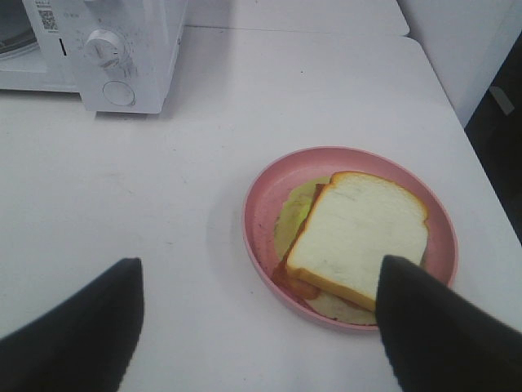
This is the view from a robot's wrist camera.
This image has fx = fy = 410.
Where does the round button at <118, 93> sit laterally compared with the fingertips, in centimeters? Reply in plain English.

The lateral move that lines the hand up with the round button at <118, 93> is 16.0cm left.

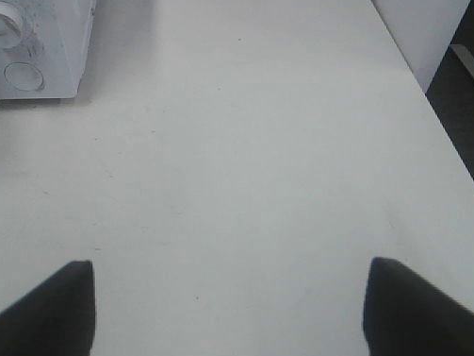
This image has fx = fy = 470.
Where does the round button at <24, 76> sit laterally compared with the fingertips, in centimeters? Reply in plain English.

The lateral move that lines the hand up with the round button at <24, 76> is 19.7cm left.

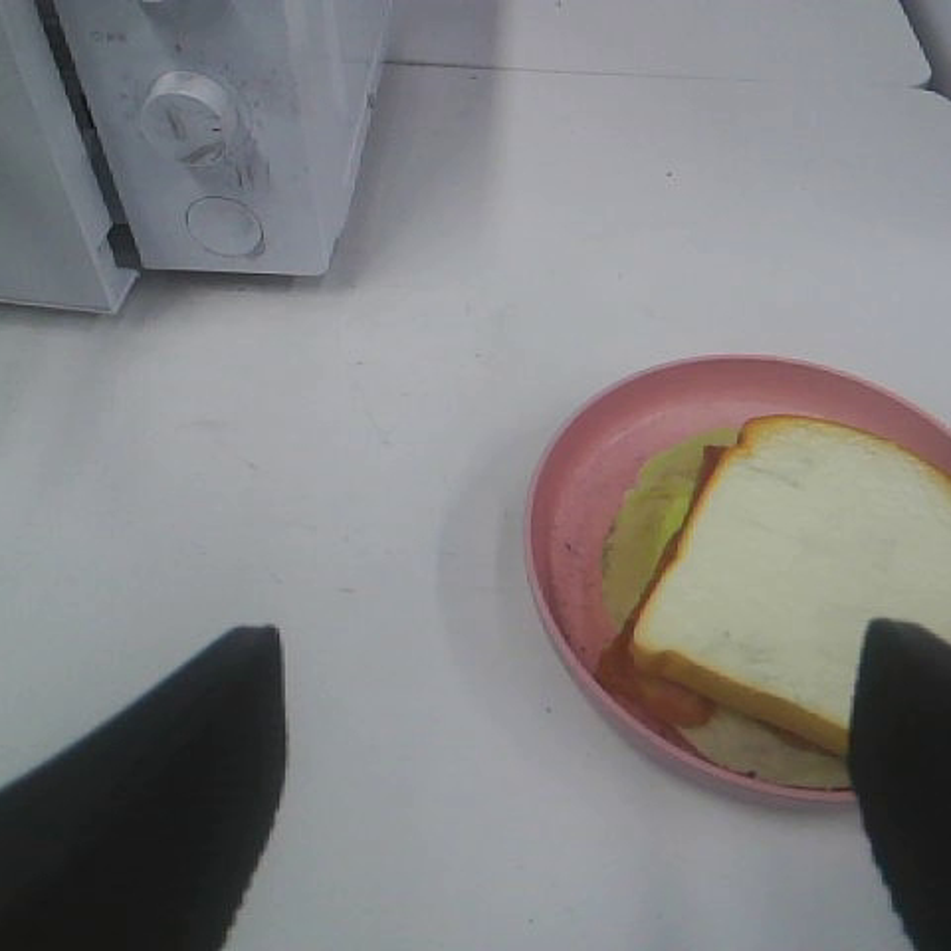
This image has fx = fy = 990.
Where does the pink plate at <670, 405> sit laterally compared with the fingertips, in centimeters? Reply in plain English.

The lateral move that lines the hand up with the pink plate at <670, 405> is 5.4cm right.

